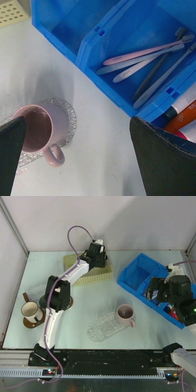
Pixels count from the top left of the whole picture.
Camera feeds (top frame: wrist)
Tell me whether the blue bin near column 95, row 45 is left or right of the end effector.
right
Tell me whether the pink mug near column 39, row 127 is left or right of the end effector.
left
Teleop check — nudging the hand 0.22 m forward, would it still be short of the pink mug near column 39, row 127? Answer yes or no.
no
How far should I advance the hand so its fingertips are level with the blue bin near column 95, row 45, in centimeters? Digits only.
17.6
